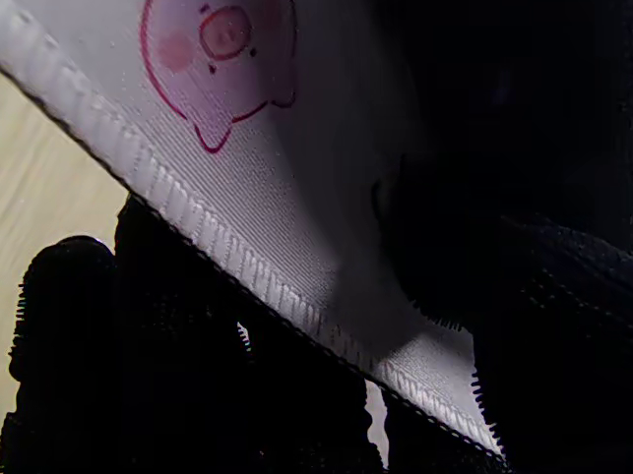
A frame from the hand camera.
What's the straight distance from the point at (19, 138) over to the point at (89, 171)? Measure in m.
Straight-line distance, the point at (19, 138) to the point at (89, 171): 0.040 meters.

Along the viewing direction, how far away is the point at (19, 138)? Measure in m.
Measured from the camera, the point at (19, 138) is 0.204 meters away.

What is the depth value of the point at (2, 349)? Measure in m.
The point at (2, 349) lies at roughly 0.216 meters from the camera.

How far away from the viewer does the point at (45, 147) sit? Measure in m.
The scene depth at the point at (45, 147) is 0.216 meters.

What distance separates the point at (53, 145) from the camera? Measure in m.
The range from the camera to the point at (53, 145) is 0.221 meters.

Based on this photo, what's the distance between the point at (58, 200) and the point at (45, 147)? Measure in m.
A string stretched from the point at (58, 200) to the point at (45, 147) would measure 0.024 meters.

